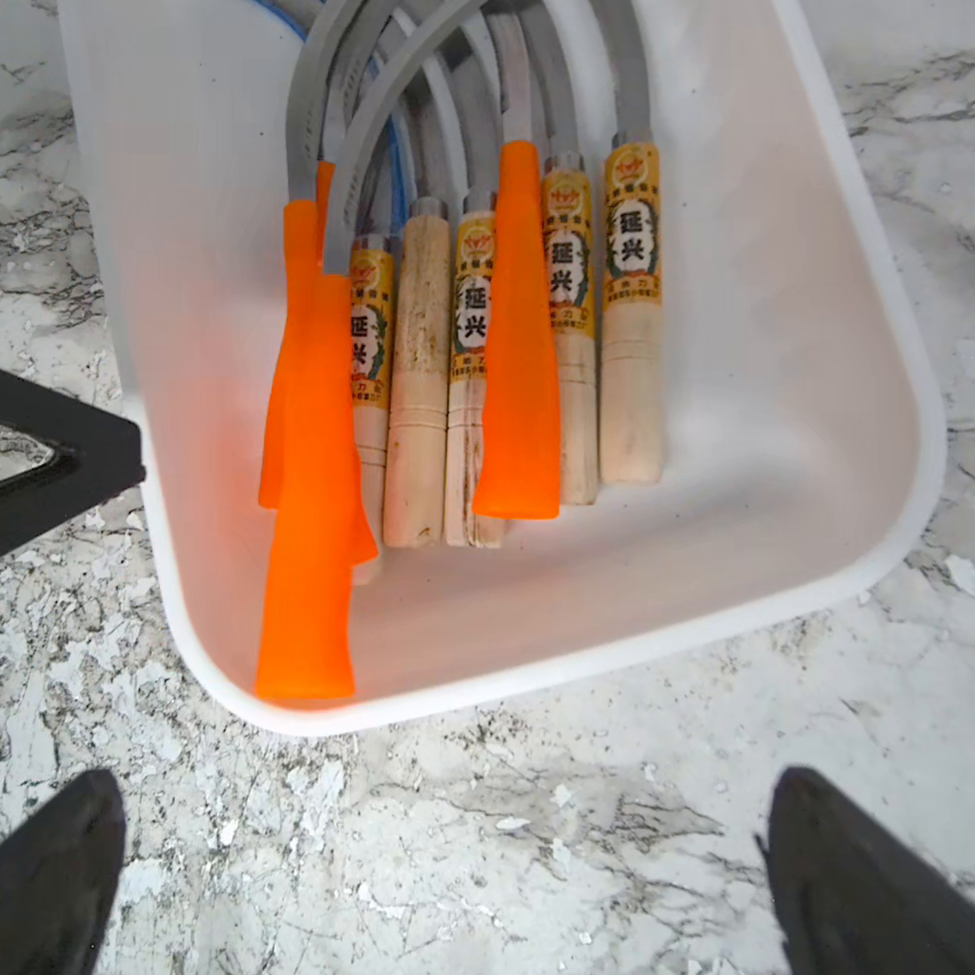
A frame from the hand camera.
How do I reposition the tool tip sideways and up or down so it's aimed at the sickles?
12 millimetres right, 3 millimetres up.
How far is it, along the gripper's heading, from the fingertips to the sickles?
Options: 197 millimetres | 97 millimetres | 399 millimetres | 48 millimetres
197 millimetres
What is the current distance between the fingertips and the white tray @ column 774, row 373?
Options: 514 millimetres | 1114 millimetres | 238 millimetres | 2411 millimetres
238 millimetres
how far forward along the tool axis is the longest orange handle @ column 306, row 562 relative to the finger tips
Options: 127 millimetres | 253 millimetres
127 millimetres
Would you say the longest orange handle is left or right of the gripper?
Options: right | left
left
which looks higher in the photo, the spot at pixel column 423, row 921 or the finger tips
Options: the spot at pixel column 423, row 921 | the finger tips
the finger tips
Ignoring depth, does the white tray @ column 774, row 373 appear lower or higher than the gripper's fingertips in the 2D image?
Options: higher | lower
higher
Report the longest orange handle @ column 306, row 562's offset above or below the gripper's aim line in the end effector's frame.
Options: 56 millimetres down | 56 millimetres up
56 millimetres down
